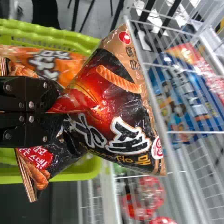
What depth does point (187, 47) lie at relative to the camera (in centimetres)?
51.1

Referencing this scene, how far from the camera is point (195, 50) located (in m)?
0.509

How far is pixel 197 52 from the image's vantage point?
1.655ft

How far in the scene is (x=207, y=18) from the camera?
20.35 inches

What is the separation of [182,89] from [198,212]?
14.42 inches

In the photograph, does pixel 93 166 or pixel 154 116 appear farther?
pixel 93 166

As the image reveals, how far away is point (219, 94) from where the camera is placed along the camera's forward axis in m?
0.436

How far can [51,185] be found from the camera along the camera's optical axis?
769mm

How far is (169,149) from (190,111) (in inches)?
7.86

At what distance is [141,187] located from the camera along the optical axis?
0.570 m

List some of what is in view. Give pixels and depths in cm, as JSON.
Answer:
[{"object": "green basket", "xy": [83, 173], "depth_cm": 38.7}]

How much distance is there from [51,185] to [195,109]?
64.3 centimetres

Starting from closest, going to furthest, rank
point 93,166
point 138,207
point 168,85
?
point 93,166 → point 168,85 → point 138,207

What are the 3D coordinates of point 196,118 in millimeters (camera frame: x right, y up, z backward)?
(199, -16, -422)

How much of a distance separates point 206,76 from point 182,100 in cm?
9.4

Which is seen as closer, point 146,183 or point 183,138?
point 183,138

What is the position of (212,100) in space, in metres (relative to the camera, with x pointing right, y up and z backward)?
(0.247, 0.029, -0.432)

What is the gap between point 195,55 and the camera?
494mm
